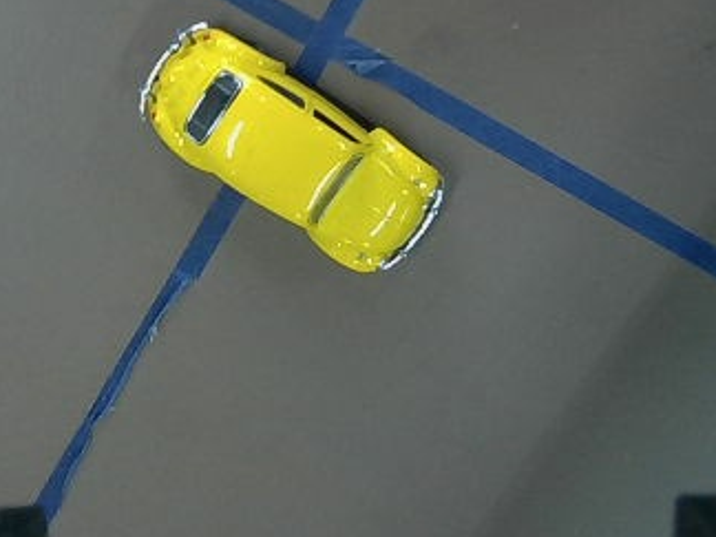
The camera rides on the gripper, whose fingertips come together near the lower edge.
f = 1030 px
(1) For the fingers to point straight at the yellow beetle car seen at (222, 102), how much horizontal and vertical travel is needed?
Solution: left: 0.032 meters, up: 0.053 meters
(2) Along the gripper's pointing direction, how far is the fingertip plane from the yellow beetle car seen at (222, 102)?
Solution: roughly 0.194 meters
